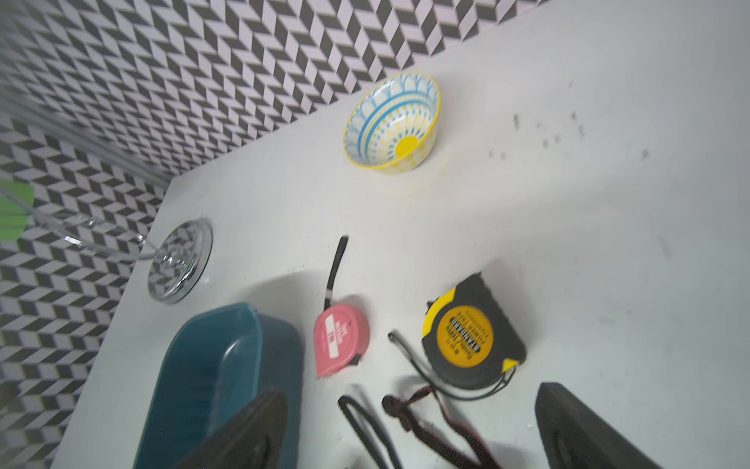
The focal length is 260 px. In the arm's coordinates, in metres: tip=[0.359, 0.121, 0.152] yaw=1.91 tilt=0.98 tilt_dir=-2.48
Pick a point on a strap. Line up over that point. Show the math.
Strap: pixel (394, 406)
Going straight down, the gripper lands at: (457, 387)
Gap right in the image ~ 0.007 m (measured in the arm's xy plane; from this camera angle, the point appears left of the landing spot)
Gap up in the image ~ -0.002 m
Image right, in the arm's axes = (cos(yaw), sin(yaw)) = (cos(1.91), sin(1.91)) = (-0.333, 0.943)
Image up, in the arm's axes = (-sin(yaw), cos(yaw)) = (-0.943, -0.333)
Move = gap right * image right + gap up * image up = 0.007 * (-0.333, 0.943) + (-0.002) * (-0.943, -0.333) = (0.000, 0.007) m
Goal = tip + move = (0.359, 0.121) + (0.000, 0.007) = (0.359, 0.128) m
Distance to move = sqrt(0.000**2 + 0.007**2) = 0.007 m
Lined up before the move (within 0.02 m)? 0.007 < 0.02, so yes
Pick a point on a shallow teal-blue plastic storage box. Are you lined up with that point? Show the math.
Shallow teal-blue plastic storage box: pixel (233, 357)
Going straight down, the gripper lands at: (457, 387)
Gap right in the image ~ -0.291 m
Gap up in the image ~ 0.024 m
Image right, in the arm's axes = (cos(yaw), sin(yaw)) = (cos(1.91), sin(1.91)) = (-0.333, 0.943)
Image up, in the arm's axes = (-sin(yaw), cos(yaw)) = (-0.943, -0.333)
Move = gap right * image right + gap up * image up = -0.291 * (-0.333, 0.943) + 0.024 * (-0.943, -0.333) = (0.074, -0.282) m
Goal = tip + move = (0.359, 0.121) + (0.074, -0.282) = (0.433, -0.161) m
Distance to move = sqrt(0.074**2 + (-0.282)**2) = 0.292 m
Lined up (within 0.02 m)? 0.292 >= 0.02, so no
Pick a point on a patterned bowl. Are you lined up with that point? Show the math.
Patterned bowl: pixel (389, 135)
Going straight down, the gripper lands at: (457, 387)
Gap right in the image ~ -0.066 m
Gap up in the image ~ 0.270 m
Image right, in the arm's axes = (cos(yaw), sin(yaw)) = (cos(1.91), sin(1.91)) = (-0.333, 0.943)
Image up, in the arm's axes = (-sin(yaw), cos(yaw)) = (-0.943, -0.333)
Move = gap right * image right + gap up * image up = -0.066 * (-0.333, 0.943) + 0.270 * (-0.943, -0.333) = (-0.233, -0.152) m
Goal = tip + move = (0.359, 0.121) + (-0.233, -0.152) = (0.126, -0.031) m
Distance to move = sqrt((-0.233)**2 + (-0.152)**2) = 0.278 m
Lined up (within 0.02 m)? 0.278 >= 0.02, so no
